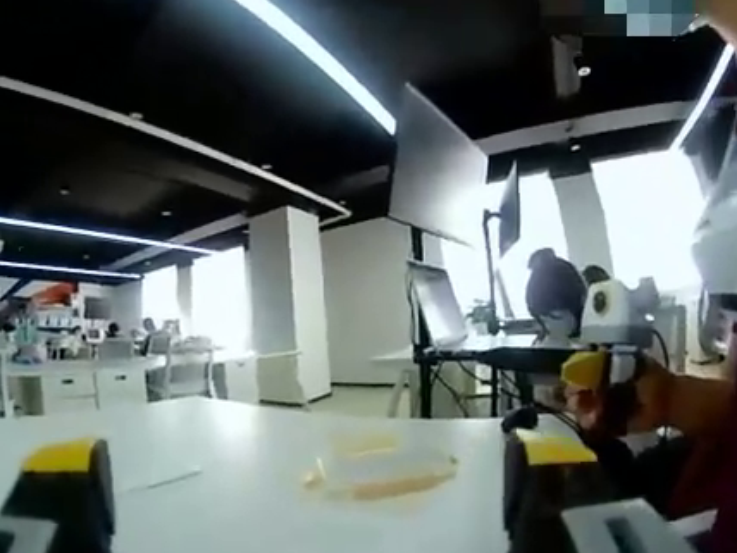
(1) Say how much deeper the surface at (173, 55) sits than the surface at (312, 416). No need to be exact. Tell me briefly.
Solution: Around 1.1 meters, I think.
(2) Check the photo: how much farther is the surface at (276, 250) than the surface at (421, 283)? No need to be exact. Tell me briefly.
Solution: It's 3.6 meters farther away.
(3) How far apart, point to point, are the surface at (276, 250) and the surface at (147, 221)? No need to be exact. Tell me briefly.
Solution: Estimated: 2.1 meters.
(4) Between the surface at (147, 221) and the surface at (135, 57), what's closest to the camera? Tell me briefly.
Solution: That would be the surface at (135, 57).
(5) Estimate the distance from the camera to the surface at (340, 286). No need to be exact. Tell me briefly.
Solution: Roughly 5.5 meters.
